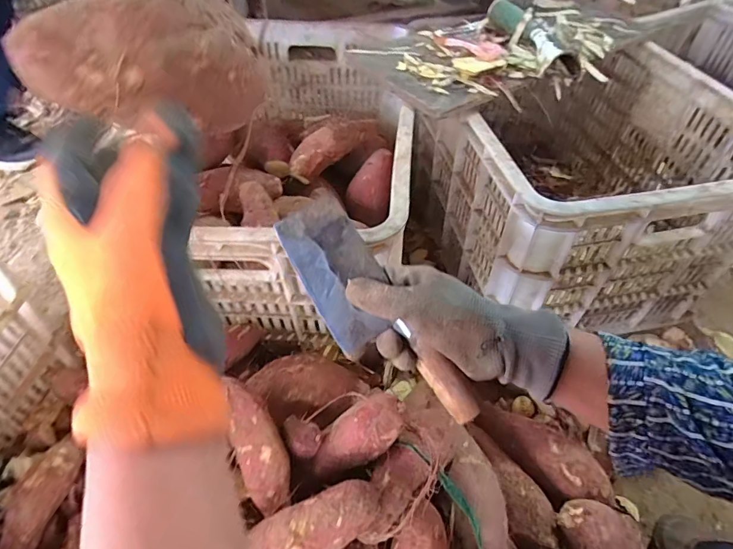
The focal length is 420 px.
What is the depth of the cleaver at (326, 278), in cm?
35.6
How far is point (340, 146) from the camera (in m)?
0.644
